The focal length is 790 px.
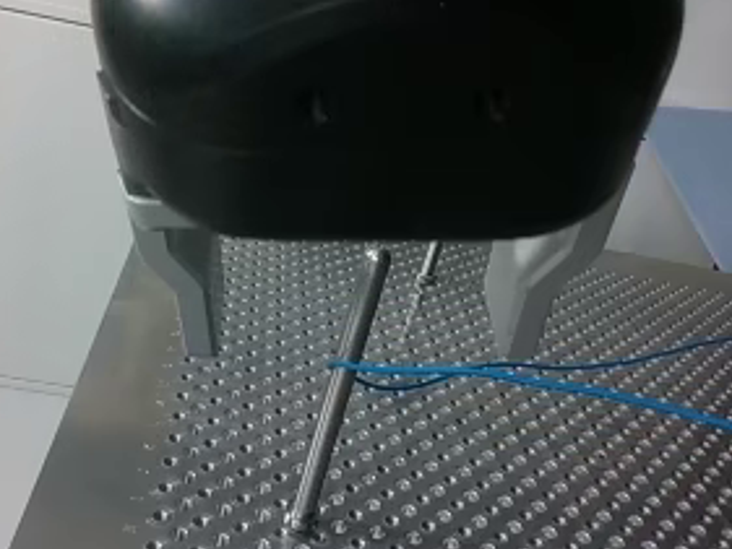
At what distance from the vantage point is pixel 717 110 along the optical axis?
54.95 inches

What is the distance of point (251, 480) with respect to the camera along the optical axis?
0.417 metres

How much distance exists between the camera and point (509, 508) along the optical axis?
45.3 centimetres

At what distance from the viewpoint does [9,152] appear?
1.234 metres

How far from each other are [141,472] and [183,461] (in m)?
0.024

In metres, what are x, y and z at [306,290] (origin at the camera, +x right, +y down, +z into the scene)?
(-0.048, 0.012, 0.628)

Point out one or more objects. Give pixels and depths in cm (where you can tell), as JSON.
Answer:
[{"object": "upright metal post", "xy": [332, 417], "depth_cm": 36.5}, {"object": "thin blue cable", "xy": [577, 386]}]

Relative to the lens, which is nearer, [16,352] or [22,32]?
[22,32]

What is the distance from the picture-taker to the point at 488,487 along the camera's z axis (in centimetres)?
46.5

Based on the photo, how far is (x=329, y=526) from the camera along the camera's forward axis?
1.320 ft

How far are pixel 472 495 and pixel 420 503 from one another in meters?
0.035

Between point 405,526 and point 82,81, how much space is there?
0.996 meters

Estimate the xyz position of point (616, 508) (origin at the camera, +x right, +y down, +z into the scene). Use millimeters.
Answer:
(147, 139, 479)

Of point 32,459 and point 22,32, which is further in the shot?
point 32,459

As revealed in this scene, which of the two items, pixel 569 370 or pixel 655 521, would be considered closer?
pixel 655 521

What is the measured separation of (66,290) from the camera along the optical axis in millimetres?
1364

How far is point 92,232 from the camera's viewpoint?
131.5cm

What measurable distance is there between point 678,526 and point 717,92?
1.102 m
